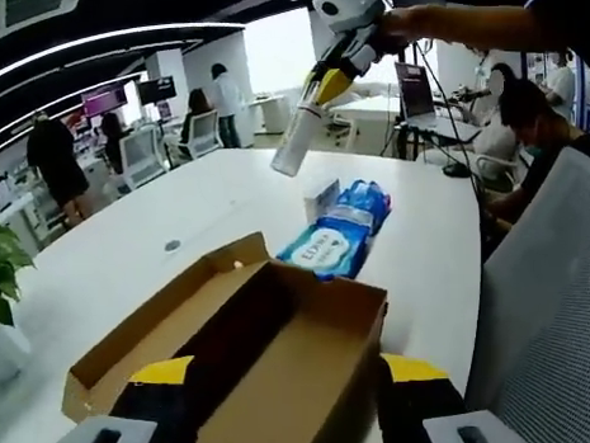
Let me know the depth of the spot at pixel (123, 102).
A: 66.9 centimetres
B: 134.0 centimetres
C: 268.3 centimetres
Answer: C
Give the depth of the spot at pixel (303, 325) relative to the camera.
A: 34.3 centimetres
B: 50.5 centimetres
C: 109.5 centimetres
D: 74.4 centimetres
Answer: A
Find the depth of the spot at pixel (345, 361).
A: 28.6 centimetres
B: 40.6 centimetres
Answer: A
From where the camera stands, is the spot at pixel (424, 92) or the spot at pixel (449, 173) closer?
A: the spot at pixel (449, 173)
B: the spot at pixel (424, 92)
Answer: A
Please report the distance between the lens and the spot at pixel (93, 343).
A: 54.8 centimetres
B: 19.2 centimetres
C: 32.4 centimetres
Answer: C
